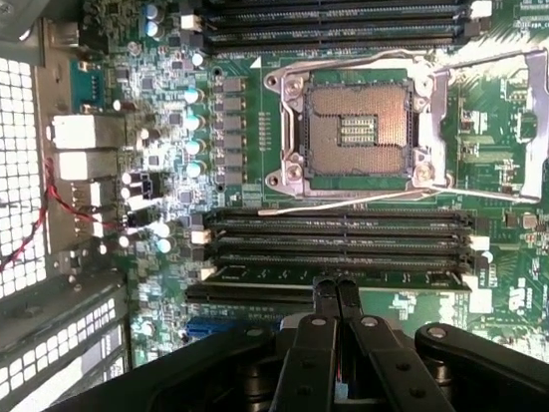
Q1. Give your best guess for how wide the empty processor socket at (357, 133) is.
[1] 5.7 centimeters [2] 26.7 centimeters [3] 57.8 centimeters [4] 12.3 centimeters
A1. 1

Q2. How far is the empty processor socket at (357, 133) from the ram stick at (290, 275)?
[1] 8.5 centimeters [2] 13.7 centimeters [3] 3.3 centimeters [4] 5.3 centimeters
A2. 1

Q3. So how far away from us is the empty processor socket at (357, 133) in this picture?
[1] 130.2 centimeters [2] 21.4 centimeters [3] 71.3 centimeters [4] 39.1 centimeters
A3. 2

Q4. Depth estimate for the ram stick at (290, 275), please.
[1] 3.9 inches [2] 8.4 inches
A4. 2

